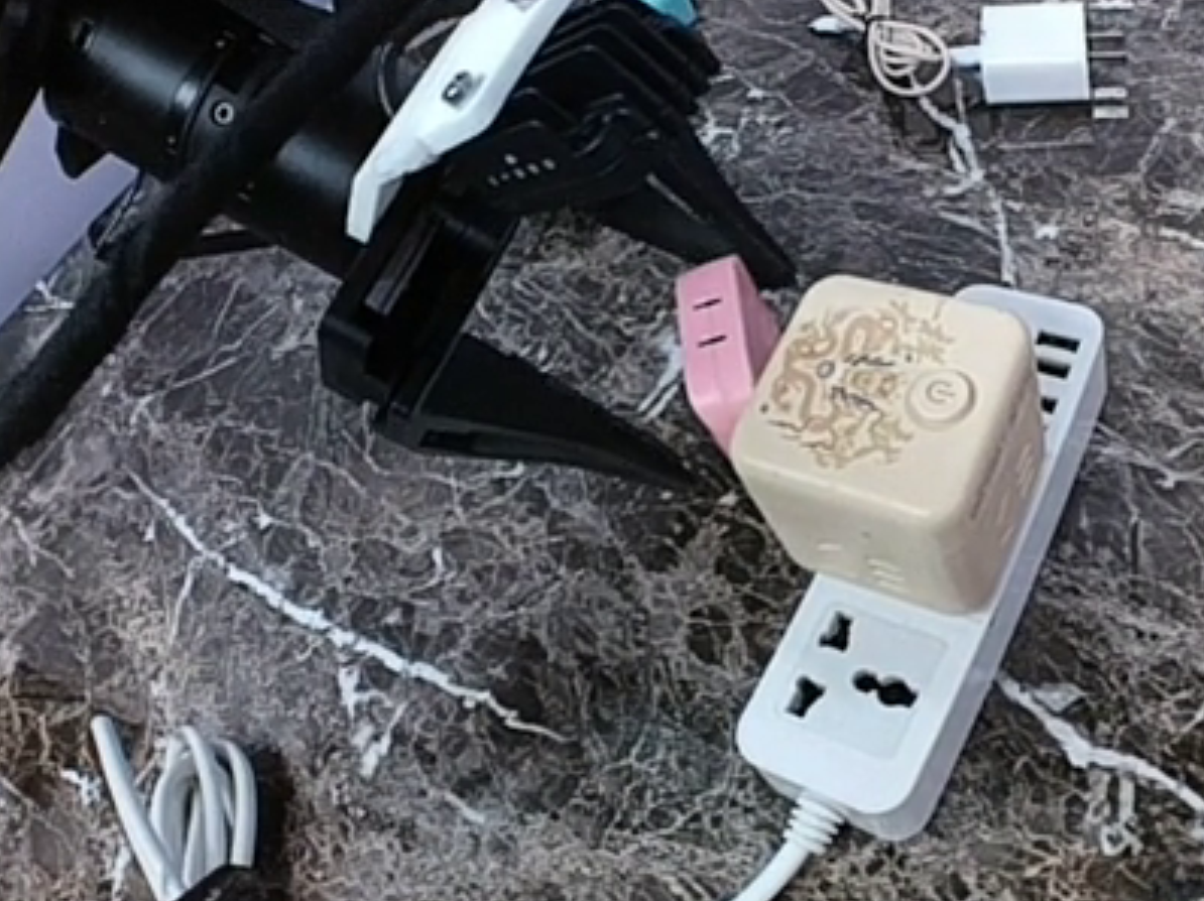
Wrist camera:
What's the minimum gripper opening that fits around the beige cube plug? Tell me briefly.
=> 6.9cm or so.
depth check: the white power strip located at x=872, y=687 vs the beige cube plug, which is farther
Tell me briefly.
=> The white power strip is farther.
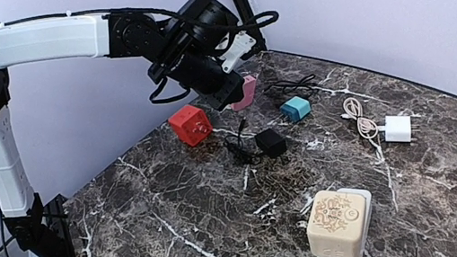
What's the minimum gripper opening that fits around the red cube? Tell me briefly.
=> 7.1cm or so.
